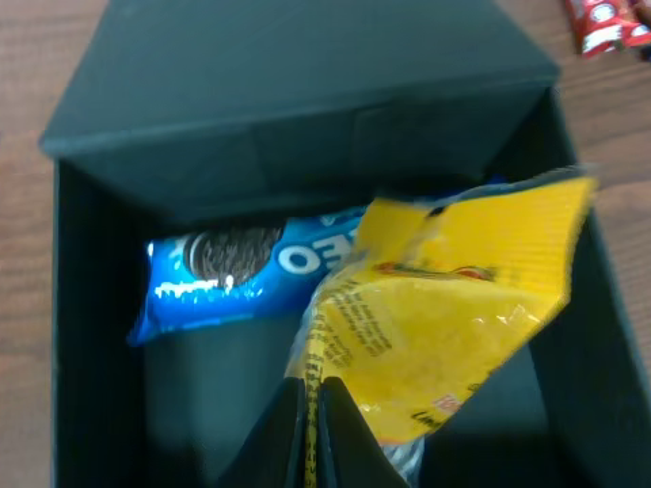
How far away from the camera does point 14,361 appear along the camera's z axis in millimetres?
221

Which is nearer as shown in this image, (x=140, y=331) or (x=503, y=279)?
(x=503, y=279)

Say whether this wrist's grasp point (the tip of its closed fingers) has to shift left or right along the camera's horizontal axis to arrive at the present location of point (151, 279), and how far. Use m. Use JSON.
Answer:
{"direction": "left", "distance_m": 0.071}

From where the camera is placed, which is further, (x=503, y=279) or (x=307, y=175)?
(x=307, y=175)

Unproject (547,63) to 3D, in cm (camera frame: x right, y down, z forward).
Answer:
(8.6, -7.1, 17.4)

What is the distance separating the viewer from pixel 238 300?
0.625ft

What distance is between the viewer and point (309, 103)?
172mm

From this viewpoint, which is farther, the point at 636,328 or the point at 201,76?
the point at 636,328

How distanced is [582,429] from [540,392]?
3.3 cm

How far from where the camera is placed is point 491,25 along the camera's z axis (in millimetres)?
201

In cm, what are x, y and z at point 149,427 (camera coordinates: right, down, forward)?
(-8.6, 9.0, 21.0)

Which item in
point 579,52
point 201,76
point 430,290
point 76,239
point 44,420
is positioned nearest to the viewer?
point 430,290

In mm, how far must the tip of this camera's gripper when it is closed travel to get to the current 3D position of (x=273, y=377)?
129

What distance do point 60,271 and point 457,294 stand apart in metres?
0.139

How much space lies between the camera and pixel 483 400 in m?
0.215

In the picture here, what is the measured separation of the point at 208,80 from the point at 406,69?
0.085 metres

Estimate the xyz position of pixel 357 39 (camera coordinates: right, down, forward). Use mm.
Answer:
(15, -95, 204)

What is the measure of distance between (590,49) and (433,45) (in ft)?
0.386

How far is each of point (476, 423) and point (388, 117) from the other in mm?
148

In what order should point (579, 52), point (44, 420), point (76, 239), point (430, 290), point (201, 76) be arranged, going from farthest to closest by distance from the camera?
point (579, 52) → point (44, 420) → point (201, 76) → point (76, 239) → point (430, 290)

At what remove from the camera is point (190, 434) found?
0.691ft

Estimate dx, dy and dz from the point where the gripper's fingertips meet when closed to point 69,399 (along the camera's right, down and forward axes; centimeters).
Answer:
(-8.5, 2.1, 5.5)

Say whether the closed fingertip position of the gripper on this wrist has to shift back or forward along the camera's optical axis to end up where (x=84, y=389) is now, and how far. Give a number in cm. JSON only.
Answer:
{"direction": "forward", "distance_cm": 6.5}

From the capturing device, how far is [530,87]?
0.172 m

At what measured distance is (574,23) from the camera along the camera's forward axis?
264mm

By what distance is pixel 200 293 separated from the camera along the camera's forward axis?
18.7 centimetres

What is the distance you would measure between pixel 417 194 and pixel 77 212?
0.514 ft
